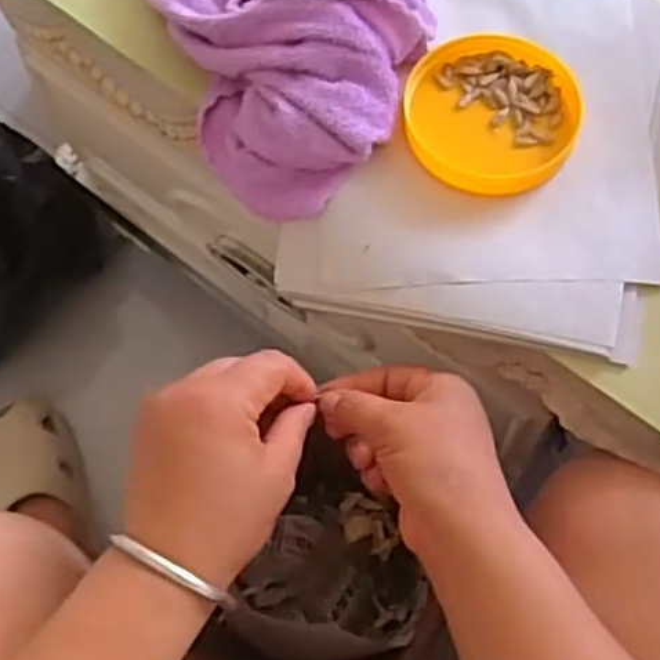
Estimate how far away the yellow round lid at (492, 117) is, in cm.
48.4
